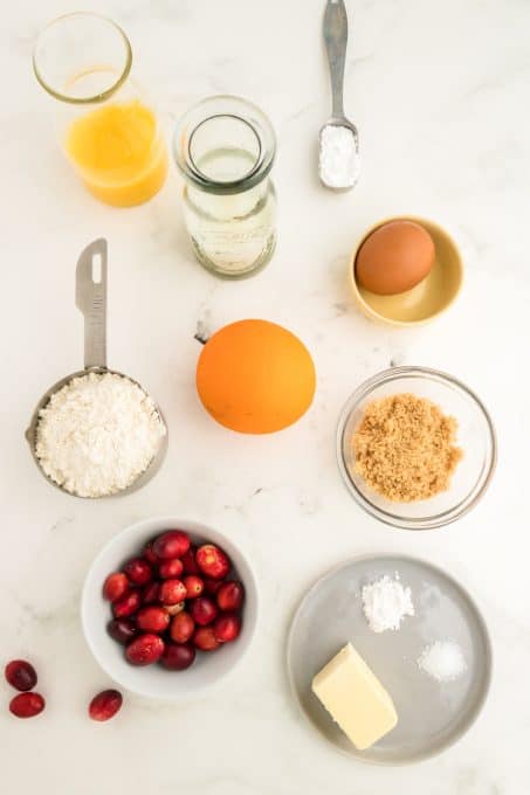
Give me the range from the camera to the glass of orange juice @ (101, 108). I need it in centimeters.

75.7 cm

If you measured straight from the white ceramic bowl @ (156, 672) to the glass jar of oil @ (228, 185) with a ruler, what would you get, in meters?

0.318 m

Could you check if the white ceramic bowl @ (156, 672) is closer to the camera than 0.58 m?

no

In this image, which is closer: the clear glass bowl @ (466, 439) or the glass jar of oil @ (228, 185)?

the glass jar of oil

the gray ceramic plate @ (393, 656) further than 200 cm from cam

no

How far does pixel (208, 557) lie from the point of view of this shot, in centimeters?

73.8 cm

